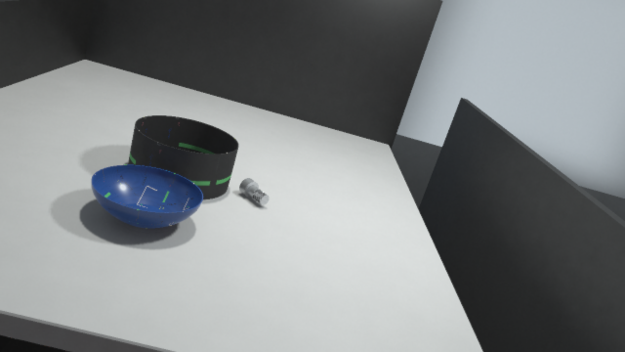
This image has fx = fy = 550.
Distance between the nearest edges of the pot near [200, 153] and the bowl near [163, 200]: 1.3 centimeters
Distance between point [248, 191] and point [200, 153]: 14.9 centimeters
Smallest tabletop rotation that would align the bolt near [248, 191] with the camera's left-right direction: 49 degrees
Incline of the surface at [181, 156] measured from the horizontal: 90 degrees
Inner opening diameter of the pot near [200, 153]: 17.7 centimeters
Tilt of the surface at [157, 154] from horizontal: 90 degrees
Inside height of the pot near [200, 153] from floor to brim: 7.9 centimeters
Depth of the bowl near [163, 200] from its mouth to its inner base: 4.6 centimeters
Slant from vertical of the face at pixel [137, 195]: 55 degrees
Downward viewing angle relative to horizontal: 19 degrees
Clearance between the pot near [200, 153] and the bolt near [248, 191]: 1.9 centimeters
